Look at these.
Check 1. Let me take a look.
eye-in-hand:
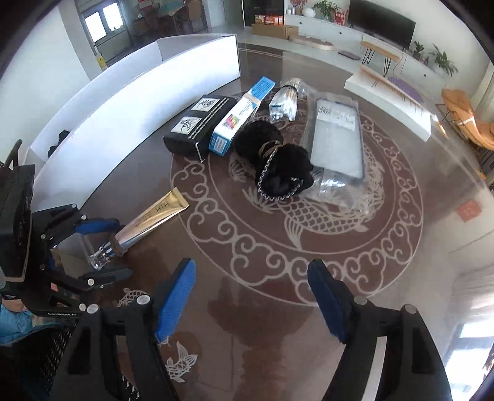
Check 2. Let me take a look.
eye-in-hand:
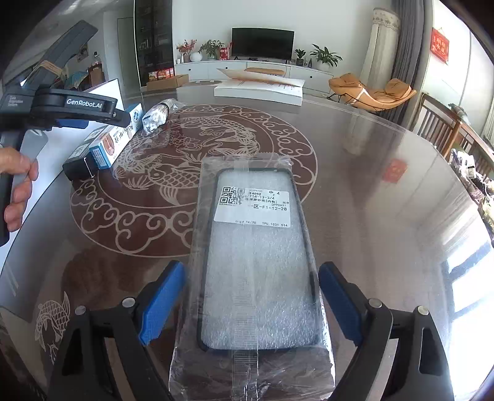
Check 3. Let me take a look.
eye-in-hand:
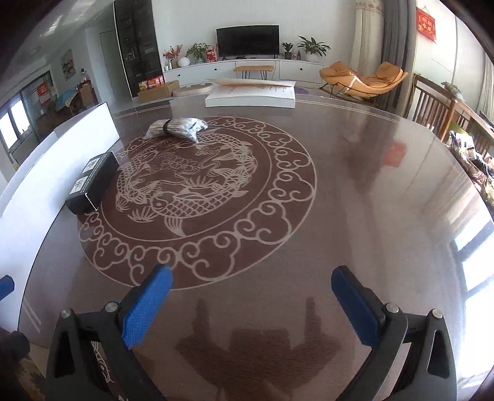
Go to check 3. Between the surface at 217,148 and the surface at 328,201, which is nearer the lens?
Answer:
Comparing the surface at 328,201 with the surface at 217,148, the nearer to the camera is the surface at 328,201.
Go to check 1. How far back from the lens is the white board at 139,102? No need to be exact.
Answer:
Looking through the camera, the white board at 139,102 is about 22 centimetres away.
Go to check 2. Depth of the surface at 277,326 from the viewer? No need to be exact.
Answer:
The surface at 277,326 has a depth from the camera of 9 centimetres.
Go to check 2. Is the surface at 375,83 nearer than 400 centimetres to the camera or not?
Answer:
Yep
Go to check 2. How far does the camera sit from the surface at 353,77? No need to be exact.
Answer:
The camera is separated from the surface at 353,77 by 150 centimetres.
